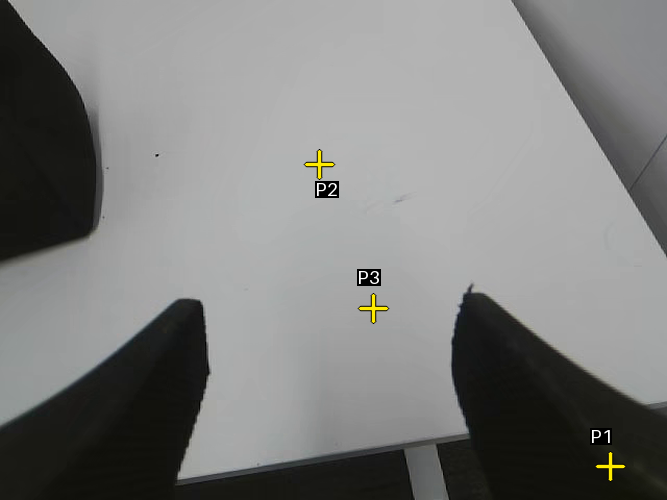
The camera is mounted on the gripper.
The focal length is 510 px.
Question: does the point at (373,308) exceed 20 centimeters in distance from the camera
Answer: Yes

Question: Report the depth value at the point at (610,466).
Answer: About 6.0 centimeters

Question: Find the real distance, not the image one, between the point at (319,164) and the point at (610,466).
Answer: About 37.6 centimeters

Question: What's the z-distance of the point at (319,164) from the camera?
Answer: About 42.4 centimeters

